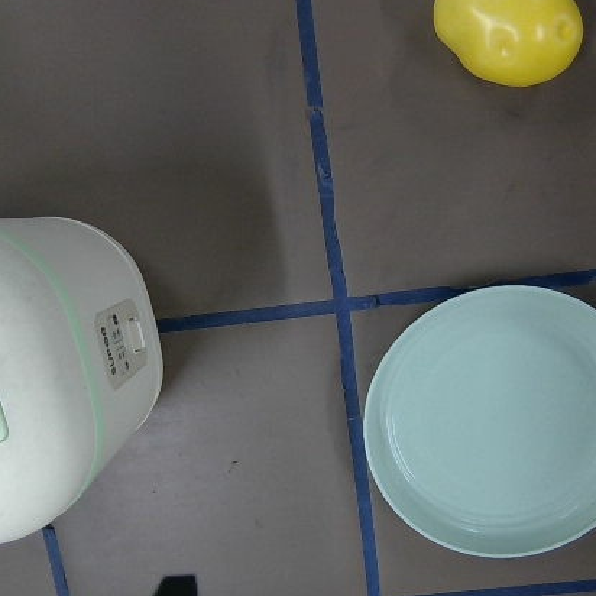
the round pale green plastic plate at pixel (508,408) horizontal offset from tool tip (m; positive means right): +0.102
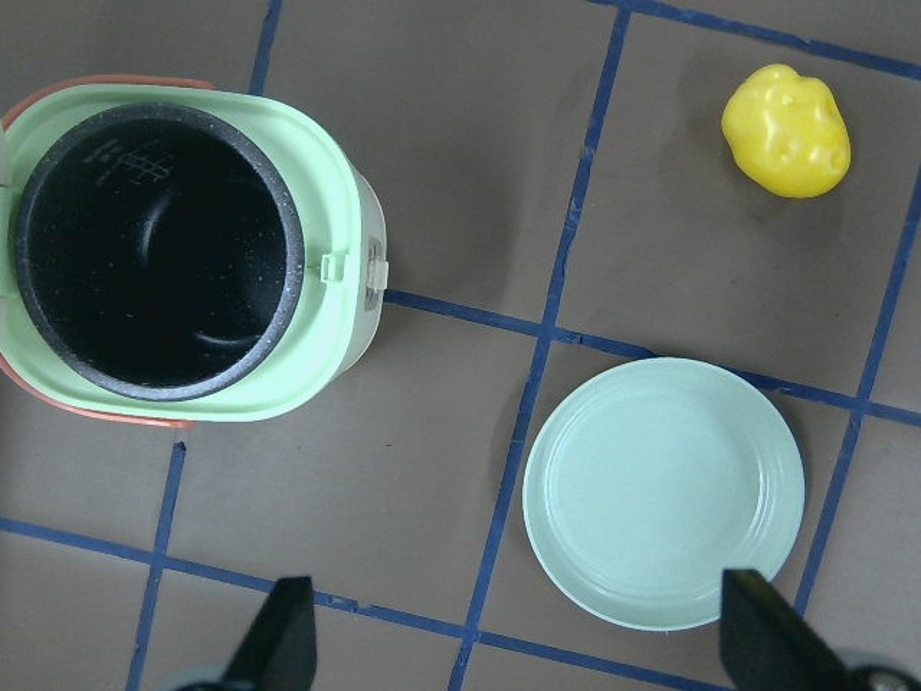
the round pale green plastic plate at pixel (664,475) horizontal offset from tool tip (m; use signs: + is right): +0.135
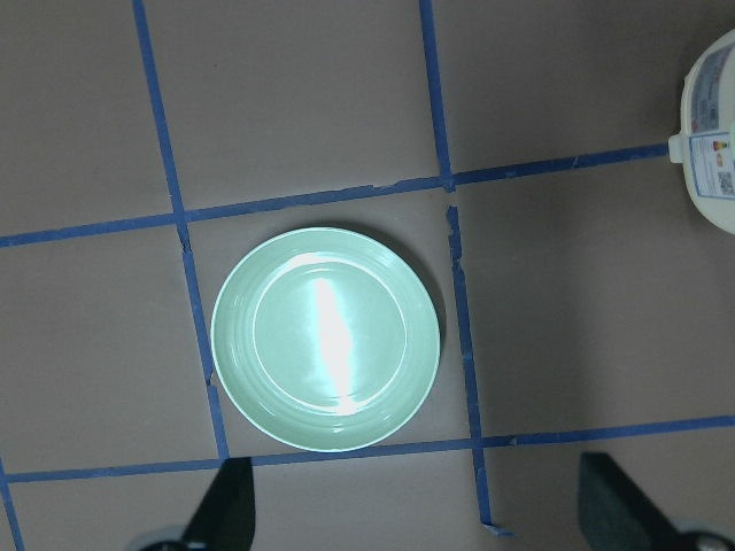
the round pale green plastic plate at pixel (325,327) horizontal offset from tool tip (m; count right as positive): -0.053
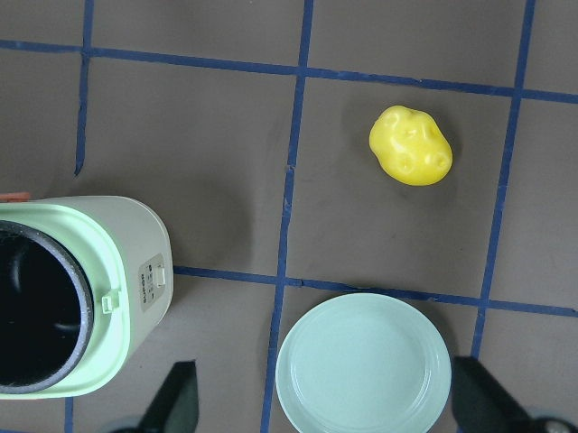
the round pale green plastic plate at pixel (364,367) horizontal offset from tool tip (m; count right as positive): +0.074
